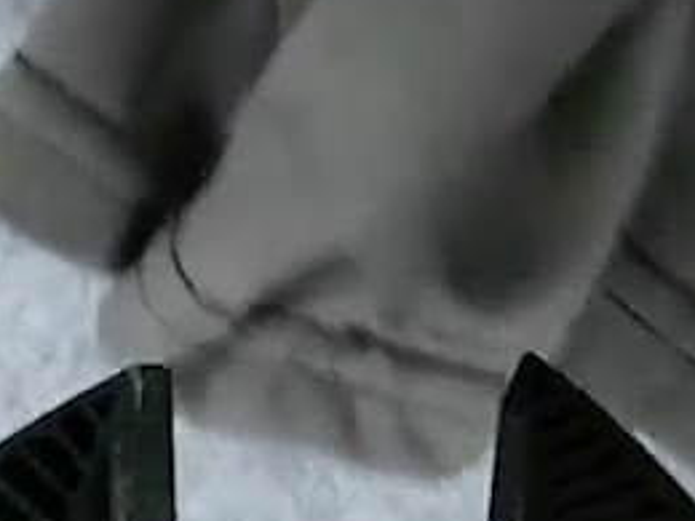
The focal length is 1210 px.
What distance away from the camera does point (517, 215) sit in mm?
153

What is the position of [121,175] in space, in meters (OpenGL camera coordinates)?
(-0.029, 0.011, -0.152)

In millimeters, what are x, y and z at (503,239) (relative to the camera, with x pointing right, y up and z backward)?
(19, 3, -153)

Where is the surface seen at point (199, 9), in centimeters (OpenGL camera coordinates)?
(-1.9, 3.2, -15.3)

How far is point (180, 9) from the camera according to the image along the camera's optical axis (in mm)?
152

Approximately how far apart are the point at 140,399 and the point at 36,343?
7.4 centimetres

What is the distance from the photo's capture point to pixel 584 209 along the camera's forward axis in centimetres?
15.6

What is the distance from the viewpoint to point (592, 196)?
0.156 metres

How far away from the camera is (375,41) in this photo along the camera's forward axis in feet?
0.464

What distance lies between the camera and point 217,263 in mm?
153

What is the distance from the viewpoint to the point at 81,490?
11.3cm

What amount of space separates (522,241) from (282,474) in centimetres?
7.1

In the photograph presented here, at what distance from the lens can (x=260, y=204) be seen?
0.150 metres

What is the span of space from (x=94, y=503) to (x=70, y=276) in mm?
81

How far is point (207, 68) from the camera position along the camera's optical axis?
0.155 m
